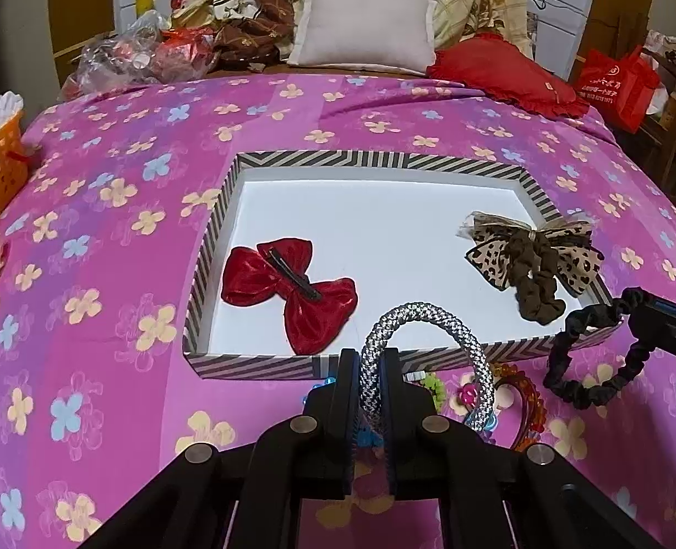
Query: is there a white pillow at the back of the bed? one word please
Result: yes
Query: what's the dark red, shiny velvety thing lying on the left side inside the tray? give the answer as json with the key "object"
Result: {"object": "hair bow"}
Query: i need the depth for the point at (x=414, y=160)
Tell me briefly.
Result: 341 millimeters, roughly.
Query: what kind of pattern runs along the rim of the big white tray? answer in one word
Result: stripes
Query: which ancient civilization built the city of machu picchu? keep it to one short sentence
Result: machu picchu was built by the inca.
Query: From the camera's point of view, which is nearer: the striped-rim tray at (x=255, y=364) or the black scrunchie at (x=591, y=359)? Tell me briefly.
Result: It's the striped-rim tray.
